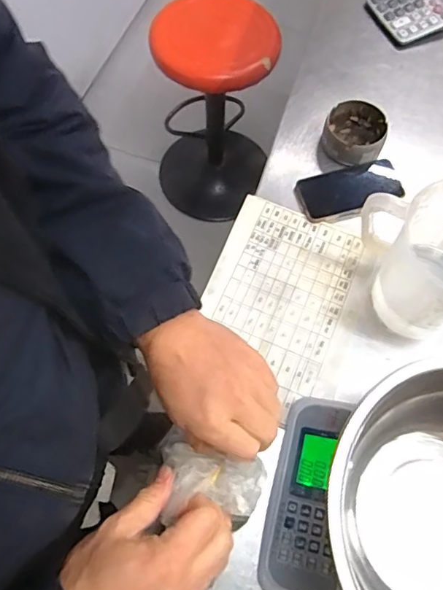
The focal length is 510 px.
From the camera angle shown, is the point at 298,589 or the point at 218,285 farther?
the point at 218,285

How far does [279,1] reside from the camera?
78.81 inches

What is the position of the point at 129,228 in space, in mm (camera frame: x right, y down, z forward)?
(-70, -53, 399)

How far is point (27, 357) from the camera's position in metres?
0.31

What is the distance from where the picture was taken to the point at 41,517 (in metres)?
0.33

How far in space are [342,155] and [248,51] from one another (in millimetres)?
588

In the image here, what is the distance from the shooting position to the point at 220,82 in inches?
47.63

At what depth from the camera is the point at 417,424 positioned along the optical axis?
544 mm

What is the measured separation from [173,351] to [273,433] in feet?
0.35

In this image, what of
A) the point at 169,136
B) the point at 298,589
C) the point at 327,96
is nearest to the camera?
the point at 298,589

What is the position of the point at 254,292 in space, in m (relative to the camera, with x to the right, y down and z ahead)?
(0.050, -0.008, 0.741)

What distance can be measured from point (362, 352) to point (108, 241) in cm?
43.7

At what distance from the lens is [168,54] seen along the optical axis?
1251 mm

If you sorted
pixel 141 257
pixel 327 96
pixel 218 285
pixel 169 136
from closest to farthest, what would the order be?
pixel 141 257
pixel 218 285
pixel 327 96
pixel 169 136

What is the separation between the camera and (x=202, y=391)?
409mm

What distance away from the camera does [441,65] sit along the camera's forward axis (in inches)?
35.86

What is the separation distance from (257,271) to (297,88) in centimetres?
37.5

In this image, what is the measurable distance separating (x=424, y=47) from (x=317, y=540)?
33.83 inches

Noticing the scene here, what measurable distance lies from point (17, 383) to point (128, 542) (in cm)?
14.9

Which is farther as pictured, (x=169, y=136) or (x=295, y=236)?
(x=169, y=136)

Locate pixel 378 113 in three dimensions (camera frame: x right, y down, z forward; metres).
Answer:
(0.260, -0.302, 0.813)

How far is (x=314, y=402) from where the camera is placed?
65.9cm
